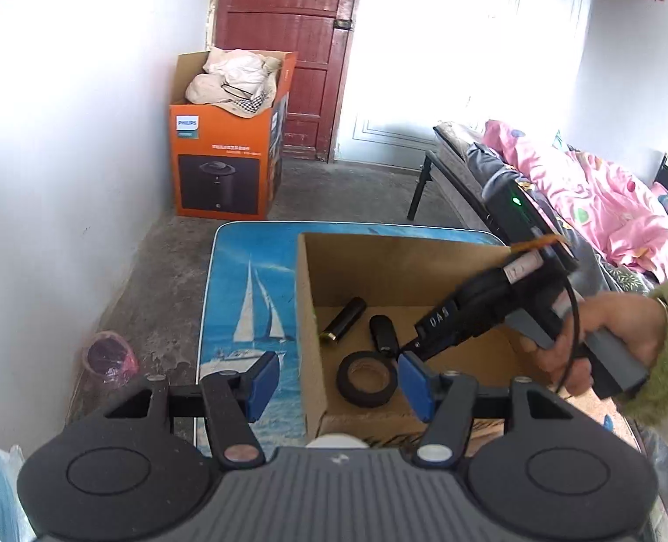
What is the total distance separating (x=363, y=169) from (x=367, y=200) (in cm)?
41.7

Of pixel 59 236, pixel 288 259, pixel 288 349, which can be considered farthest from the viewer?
pixel 59 236

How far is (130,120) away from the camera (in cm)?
89.2

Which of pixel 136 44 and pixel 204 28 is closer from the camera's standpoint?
pixel 136 44

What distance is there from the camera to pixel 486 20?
1445 mm

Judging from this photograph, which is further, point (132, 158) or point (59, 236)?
point (132, 158)

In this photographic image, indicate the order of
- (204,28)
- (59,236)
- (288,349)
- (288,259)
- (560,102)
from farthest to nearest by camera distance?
(560,102) > (204,28) > (59,236) > (288,259) > (288,349)

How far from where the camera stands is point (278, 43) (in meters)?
1.539

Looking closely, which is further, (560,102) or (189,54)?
(560,102)

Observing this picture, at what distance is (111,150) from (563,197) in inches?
54.11

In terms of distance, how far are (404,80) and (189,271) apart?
1.634m

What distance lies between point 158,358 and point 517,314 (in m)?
0.907

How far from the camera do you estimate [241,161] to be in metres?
1.210

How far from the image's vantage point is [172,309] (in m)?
0.966

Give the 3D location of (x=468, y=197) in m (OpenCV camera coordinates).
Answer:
(0.467, -0.259, 1.059)

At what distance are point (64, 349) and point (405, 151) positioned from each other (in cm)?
209.4

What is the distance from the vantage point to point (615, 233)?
611 mm

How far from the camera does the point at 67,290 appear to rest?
66.6 centimetres

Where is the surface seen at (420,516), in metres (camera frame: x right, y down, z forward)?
(0.014, 0.040, 0.041)

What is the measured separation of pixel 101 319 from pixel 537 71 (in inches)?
109.73

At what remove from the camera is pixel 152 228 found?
1231 mm

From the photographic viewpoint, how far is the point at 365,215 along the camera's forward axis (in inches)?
62.77

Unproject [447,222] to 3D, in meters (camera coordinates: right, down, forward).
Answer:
(0.608, -0.262, 1.675)
